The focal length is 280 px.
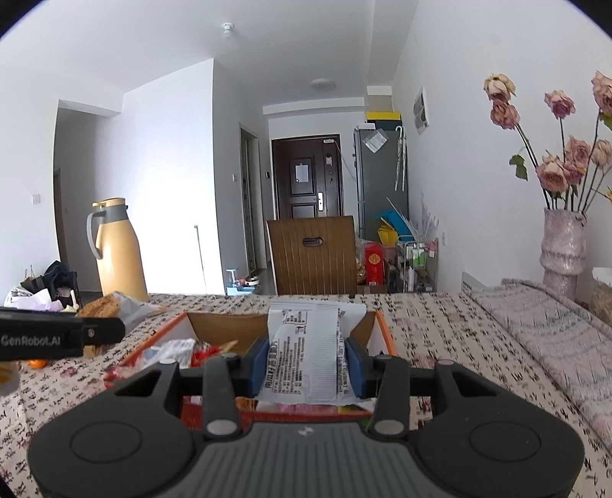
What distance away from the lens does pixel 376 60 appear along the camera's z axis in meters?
2.379

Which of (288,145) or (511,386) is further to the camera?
(288,145)

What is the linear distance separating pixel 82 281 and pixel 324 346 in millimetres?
4571

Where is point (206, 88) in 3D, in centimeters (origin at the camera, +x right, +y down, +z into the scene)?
(-107.1, -199.9, 240.1)

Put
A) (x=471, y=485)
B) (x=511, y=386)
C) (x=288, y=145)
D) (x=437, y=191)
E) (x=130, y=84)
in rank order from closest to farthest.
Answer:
(x=471, y=485) < (x=511, y=386) < (x=437, y=191) < (x=130, y=84) < (x=288, y=145)

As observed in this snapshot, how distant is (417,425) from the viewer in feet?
0.882

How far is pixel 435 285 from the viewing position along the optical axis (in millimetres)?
2011

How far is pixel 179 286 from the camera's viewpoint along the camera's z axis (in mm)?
3012

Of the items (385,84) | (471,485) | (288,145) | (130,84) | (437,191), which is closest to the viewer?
(471,485)

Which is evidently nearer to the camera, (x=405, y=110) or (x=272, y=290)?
(x=405, y=110)

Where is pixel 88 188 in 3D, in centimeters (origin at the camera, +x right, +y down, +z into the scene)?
(-293.7, -119.1, 285.8)

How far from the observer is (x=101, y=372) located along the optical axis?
37.6 cm

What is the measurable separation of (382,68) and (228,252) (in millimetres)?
2803

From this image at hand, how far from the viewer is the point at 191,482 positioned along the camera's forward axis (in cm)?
3.8

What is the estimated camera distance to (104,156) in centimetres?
272.1

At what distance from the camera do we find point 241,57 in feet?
7.824

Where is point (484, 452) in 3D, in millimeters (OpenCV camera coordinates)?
(36, 36, 41)

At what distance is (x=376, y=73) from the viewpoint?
271.7 cm

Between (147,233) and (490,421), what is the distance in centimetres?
345.9

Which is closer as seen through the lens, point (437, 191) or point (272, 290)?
point (437, 191)

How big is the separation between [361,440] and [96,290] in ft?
14.435

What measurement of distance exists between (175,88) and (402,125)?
2.583 m

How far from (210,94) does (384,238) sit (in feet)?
7.693
